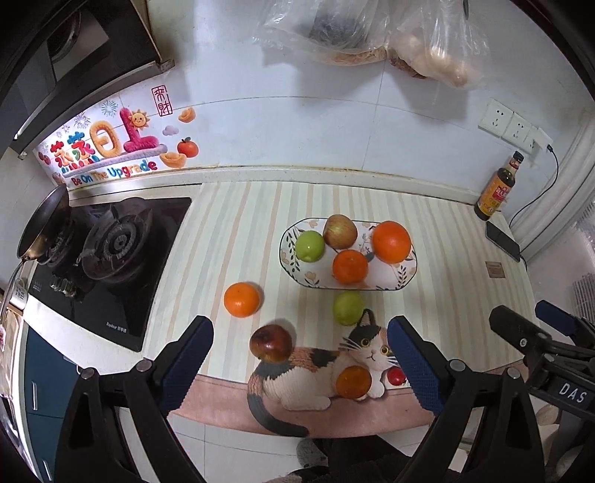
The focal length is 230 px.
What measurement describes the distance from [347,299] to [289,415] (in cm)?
22.1

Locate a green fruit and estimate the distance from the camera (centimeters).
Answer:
(308, 247), 40.8 centimeters

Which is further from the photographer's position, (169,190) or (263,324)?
(169,190)

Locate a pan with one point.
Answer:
(41, 223)

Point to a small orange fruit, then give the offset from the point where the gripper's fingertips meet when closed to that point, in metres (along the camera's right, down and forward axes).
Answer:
(353,381), offset (0.080, 0.156, 0.162)

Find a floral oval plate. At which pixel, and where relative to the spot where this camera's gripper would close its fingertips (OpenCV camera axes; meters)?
[404,280], offset (0.204, 0.020, 0.279)

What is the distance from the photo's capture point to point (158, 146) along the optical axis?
1.573 feet

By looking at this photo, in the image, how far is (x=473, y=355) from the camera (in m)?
0.338

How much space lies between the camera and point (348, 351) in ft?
1.189

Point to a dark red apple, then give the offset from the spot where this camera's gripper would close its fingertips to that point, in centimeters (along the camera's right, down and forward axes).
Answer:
(270,343), offset (-4.1, 9.8, 18.2)

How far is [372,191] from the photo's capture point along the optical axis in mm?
567

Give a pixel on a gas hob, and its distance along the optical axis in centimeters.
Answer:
(111, 245), 44.5 centimeters

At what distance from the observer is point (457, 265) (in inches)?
17.81

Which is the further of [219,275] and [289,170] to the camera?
[289,170]

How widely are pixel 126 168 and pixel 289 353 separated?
2.319 ft

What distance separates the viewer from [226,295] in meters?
0.370

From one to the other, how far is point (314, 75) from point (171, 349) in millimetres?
470

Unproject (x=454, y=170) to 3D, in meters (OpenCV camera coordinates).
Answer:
(0.427, -0.225, 0.490)

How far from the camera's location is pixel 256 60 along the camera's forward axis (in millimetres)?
312

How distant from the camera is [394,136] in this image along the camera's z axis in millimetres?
442

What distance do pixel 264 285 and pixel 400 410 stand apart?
34.9 centimetres

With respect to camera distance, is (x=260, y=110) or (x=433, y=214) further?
(x=433, y=214)

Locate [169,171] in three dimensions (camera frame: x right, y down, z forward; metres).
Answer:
(-0.380, -0.236, 0.557)
